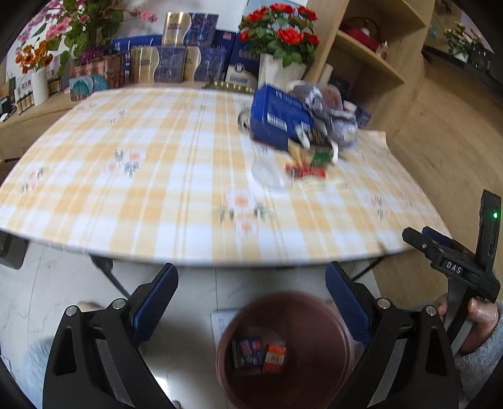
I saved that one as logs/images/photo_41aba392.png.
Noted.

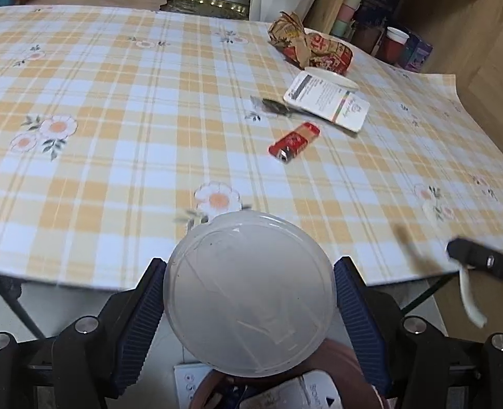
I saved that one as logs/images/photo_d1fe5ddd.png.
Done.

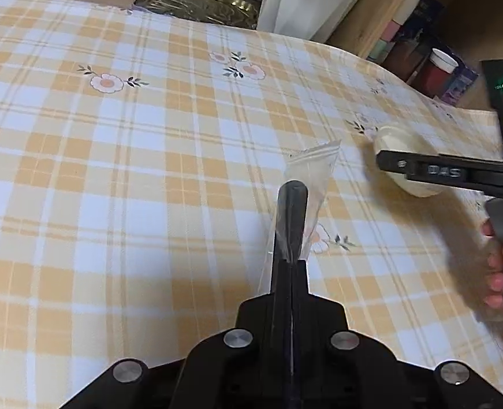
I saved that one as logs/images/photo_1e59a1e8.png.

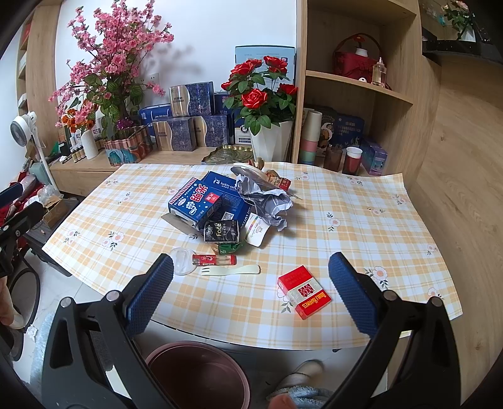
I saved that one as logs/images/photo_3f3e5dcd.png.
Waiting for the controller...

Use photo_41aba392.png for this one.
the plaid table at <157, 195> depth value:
0.206 m
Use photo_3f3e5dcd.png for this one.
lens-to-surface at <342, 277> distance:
0.089 m
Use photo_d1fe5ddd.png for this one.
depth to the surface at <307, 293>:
0.119 m
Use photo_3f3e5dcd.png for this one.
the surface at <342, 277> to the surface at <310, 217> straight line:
0.400 m
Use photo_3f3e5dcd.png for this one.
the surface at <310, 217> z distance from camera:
0.476 m
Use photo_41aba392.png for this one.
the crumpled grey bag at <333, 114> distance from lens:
0.348 m
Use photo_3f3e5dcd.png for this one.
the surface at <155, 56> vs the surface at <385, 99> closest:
the surface at <385, 99>
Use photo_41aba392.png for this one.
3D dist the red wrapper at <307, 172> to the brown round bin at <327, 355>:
0.385 m
